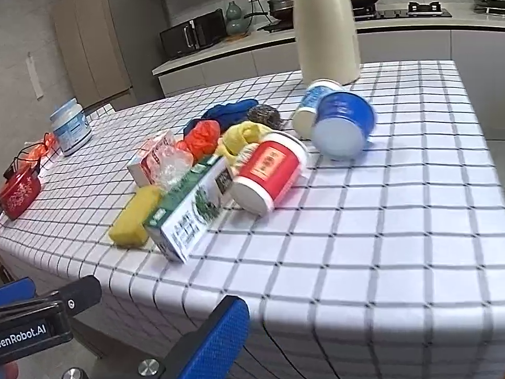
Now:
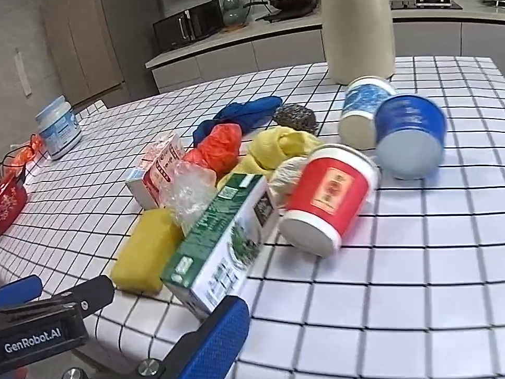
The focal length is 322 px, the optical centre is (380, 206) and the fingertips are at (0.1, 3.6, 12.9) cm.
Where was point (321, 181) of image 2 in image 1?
[260, 156]
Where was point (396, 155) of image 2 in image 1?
[324, 139]
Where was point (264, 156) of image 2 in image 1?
[232, 144]
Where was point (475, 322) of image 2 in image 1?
[363, 263]
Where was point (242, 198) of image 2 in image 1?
[207, 171]
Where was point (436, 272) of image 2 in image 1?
[342, 226]
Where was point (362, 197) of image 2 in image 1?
[293, 170]
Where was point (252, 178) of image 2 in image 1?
[216, 158]
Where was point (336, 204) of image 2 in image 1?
[269, 173]
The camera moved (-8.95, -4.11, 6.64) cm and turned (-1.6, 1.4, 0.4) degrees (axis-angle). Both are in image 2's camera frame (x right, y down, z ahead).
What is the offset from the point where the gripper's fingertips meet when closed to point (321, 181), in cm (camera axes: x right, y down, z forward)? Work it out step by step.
In image 1: (260, 156)
Lens distortion: too large to triangulate
Depth by eye ≈ 25.6 cm
Right of the camera = (x − centre x) × depth / focal length = (321 − 380) × 25.6 / 322 = -4.7 cm
Down from the camera = (y − centre y) × depth / focal length = (181 − 206) × 25.6 / 322 = -2.0 cm
Offset = (right, down, depth) − fingertips = (-4.7, -2.0, 25.6) − (0.1, 3.6, 12.9) = (-4.8, -5.6, 12.7) cm
Would the fingertips close on that exact spot? no
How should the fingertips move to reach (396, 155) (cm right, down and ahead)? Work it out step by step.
In image 1: (324, 139)
Lens distortion: small
With the camera's turn undone = (324, 139) rotated by (1.6, -1.4, -0.4) degrees = (315, 130)
Parallax in x = 315 − 396 = -81 px
Pixels from centre = 315 − 380 = -65 px
Depth = (focal length × move right − pixels from centre × move ahead) / parallax = (322 × (-8.95) − (-65) × 6.64) / (-81) = (-2881.9 − (-431.6)) / (-81) = -2450.3 / (-81) = 30.3 cm
Right of the camera = (x − centre x) × depth / focal length = (396 − 380) × 30.3 / 322 = 1.5 cm
Down from the camera = (y − centre y) × depth / focal length = (155 − 206) × 30.3 / 322 = -4.8 cm
Offset = (right, down, depth) − fingertips = (1.5, -4.8, 30.3) − (0.1, 3.6, 12.9) = (1.4, -8.4, 17.4) cm
Would the fingertips close on that exact spot? no
